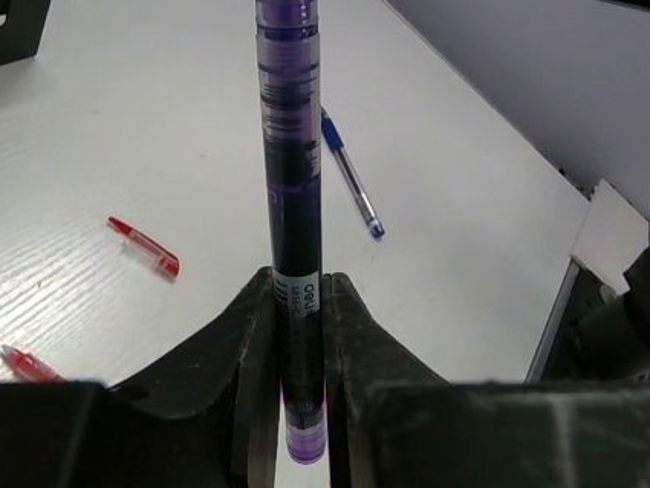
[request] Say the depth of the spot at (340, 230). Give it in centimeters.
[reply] 44.5 cm
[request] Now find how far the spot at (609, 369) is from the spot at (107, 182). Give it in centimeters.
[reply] 40.4 cm
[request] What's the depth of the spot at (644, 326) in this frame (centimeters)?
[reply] 45.0 cm
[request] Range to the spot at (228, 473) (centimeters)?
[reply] 7.5 cm
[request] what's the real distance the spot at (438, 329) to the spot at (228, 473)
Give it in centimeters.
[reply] 38.1 cm
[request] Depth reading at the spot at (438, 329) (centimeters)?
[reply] 44.2 cm
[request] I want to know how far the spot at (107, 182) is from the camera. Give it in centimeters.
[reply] 36.0 cm
